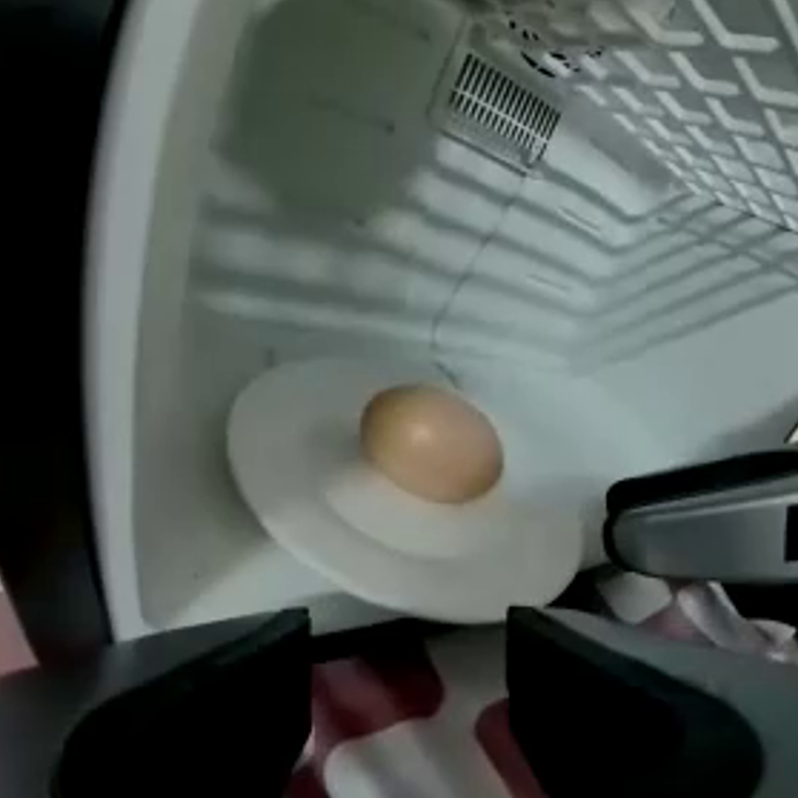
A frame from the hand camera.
With the gripper opened to 3 inches, will the brown egg located at [433, 444] fit between the fingers?
Answer:
yes
